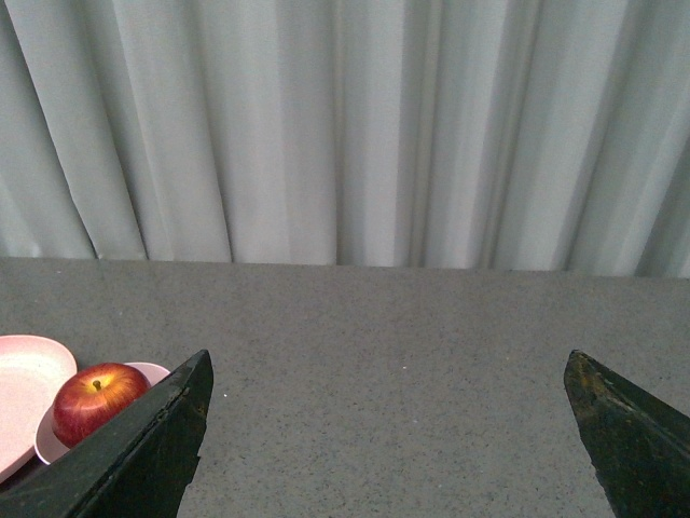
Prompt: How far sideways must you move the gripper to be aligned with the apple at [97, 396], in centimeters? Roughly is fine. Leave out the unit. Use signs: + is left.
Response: +21

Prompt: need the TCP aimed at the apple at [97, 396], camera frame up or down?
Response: down

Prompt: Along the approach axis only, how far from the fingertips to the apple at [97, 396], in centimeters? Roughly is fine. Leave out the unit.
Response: 17

